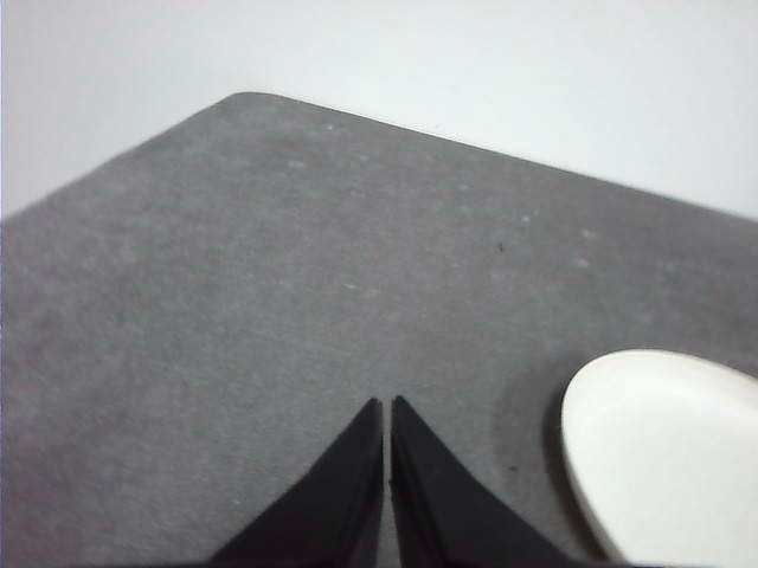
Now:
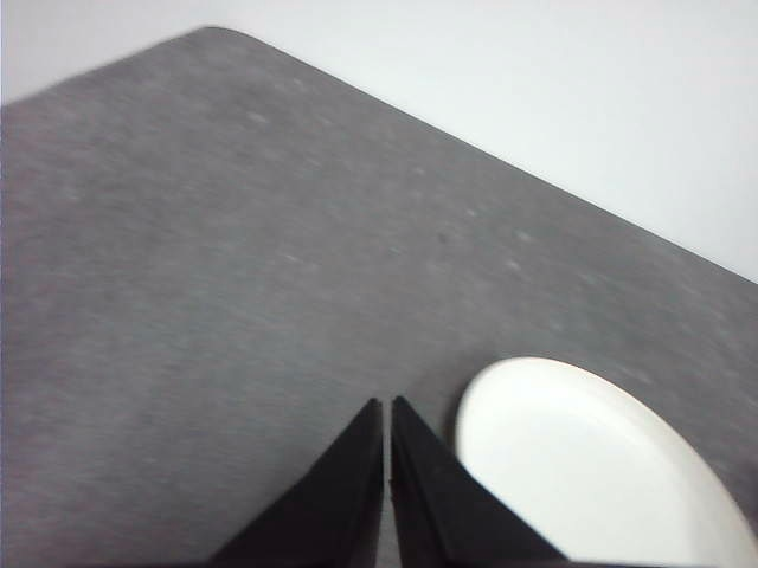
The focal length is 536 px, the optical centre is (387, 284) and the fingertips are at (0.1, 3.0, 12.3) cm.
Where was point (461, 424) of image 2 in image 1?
[564, 430]
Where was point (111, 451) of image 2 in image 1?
[197, 496]
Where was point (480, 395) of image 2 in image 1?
[578, 397]
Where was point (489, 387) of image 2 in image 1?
[587, 387]
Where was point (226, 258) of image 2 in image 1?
[286, 295]
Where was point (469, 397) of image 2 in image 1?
[567, 400]
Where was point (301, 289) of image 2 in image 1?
[365, 314]
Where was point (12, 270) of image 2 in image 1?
[81, 331]
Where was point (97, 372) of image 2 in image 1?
[173, 418]
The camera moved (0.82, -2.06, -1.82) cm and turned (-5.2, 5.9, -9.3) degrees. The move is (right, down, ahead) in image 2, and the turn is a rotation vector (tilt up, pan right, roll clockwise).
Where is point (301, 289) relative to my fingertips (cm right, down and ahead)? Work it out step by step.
In image 1: (365, 314)
Lens distortion: small
Corrected for the turn = (365, 314) rotated by (5.2, -5.9, 9.3) degrees = (309, 257)
Disparity in y = 257 - 289 = -32 px
Pixels from centre = 257 - 284 = -27 px
Depth = (focal length * move down - pixels from centre * move ahead) / disparity = (536 * (-2.06) - (-27) * (-1.82)) / (-32) = (-1104.16 - 49.14) / (-32) = -1153.3 / (-32) = 36.0 cm
Right of the camera = (x - centre x) * depth / focal length = (301 - 387) * 36.0 / 536 = -5.8 cm
Down from the camera = (y - centre y) * depth / focal length = (289 - 284) * 36.0 / 536 = 0.3 cm
From the fingertips = (right, down, depth) - fingertips = (-5.8, 0.3, 36.0) - (0.1, 3.0, 12.3) = (-5.9, -2.7, 23.7) cm
Between the fingers? no
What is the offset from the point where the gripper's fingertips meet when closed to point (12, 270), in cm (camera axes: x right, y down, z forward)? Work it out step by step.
In image 1: (81, 331)
Lens distortion: small
Corrected for the turn = (81, 331) rotated by (5.2, -5.9, 9.3) degrees = (3, 226)
Disparity in y = 226 - 270 = -44 px
Pixels from centre = 226 - 284 = -58 px
Depth = (focal length * move down - pixels from centre * move ahead) / disparity = (536 * (-2.06) - (-58) * (-1.82)) / (-44) = (-1104.16 - 105.56) / (-44) = -1209.72 / (-44) = 27.5 cm
Right of the camera = (x - centre x) * depth / focal length = (12 - 387) * 27.5 / 536 = -19.2 cm
Down from the camera = (y - centre y) * depth / focal length = (270 - 284) * 27.5 / 536 = -0.7 cm
From the fingertips = (right, down, depth) - fingertips = (-19.2, -0.7, 27.5) - (0.1, 3.0, 12.3) = (-19.3, -3.7, 15.2) cm
Between the fingers? no
